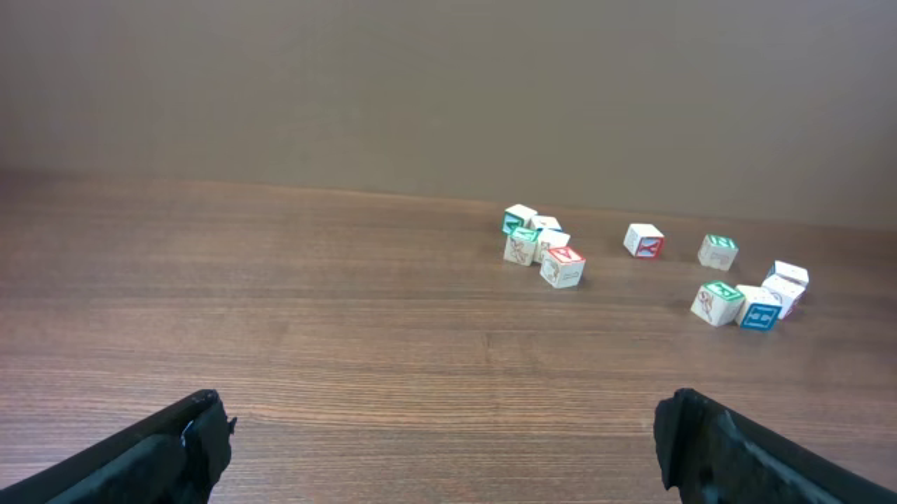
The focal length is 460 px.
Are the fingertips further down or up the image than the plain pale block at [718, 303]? down
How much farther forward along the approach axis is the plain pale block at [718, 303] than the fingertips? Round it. 0.29 m
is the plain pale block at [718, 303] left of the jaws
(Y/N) N
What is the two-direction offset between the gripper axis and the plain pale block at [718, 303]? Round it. right by 0.25 m, down by 0.15 m
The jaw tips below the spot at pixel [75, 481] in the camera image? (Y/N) N
